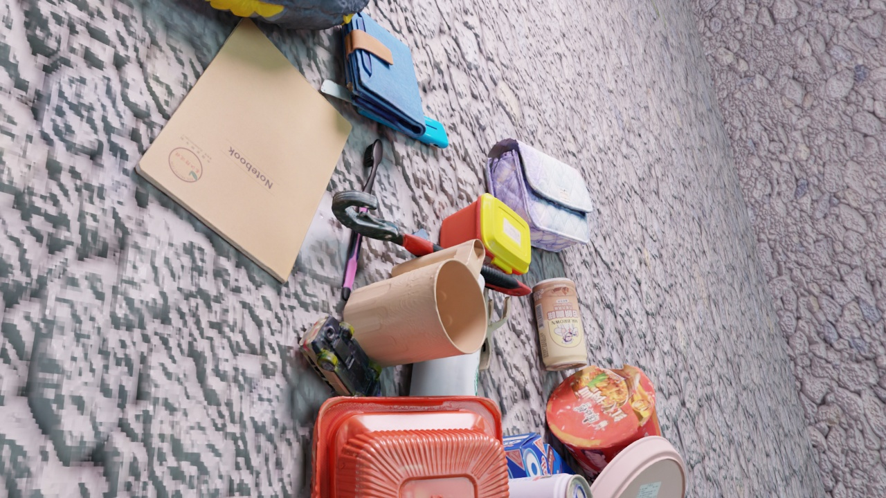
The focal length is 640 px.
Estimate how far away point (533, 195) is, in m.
0.867
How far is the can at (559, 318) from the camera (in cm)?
84.8
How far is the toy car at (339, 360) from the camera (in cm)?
53.5
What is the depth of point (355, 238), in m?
0.622
